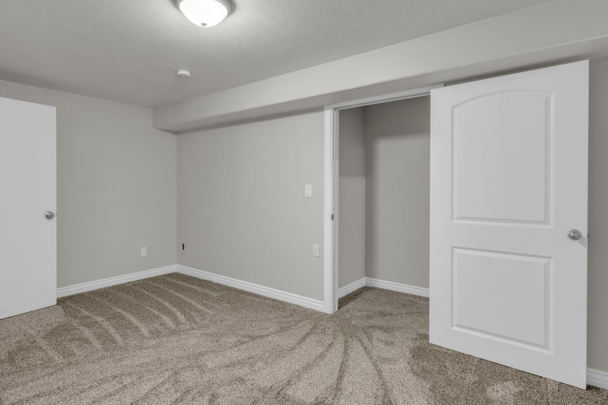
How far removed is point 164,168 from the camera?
4.78m

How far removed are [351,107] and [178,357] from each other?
2525 millimetres

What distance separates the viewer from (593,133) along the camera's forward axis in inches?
86.8

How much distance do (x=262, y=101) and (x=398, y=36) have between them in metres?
1.44

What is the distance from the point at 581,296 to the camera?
2.19m

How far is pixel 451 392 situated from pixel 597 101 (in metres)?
1.95

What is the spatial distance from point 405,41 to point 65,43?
245 cm

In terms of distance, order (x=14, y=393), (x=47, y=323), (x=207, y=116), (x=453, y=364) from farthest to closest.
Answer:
(x=207, y=116) > (x=47, y=323) > (x=453, y=364) > (x=14, y=393)

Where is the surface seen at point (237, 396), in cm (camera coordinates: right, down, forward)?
(-38, 111, 205)

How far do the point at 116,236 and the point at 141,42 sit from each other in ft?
8.78

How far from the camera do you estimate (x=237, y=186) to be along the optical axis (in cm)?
421

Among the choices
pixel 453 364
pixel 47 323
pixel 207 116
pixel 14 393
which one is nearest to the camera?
pixel 14 393

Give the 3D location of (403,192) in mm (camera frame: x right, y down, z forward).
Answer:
(1139, -124, 4118)

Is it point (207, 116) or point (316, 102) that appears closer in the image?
point (316, 102)

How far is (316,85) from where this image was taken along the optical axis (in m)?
3.01

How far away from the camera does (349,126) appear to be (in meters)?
3.98

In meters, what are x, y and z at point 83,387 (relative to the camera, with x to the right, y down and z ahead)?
(-1.33, 1.11, 2.10)

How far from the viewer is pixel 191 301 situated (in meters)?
3.69

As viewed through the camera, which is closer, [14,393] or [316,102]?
[14,393]

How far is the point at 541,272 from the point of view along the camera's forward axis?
2.31 meters

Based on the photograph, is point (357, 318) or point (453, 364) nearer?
point (453, 364)

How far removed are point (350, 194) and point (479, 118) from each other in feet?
5.91

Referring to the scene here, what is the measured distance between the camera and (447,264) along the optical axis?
8.77ft
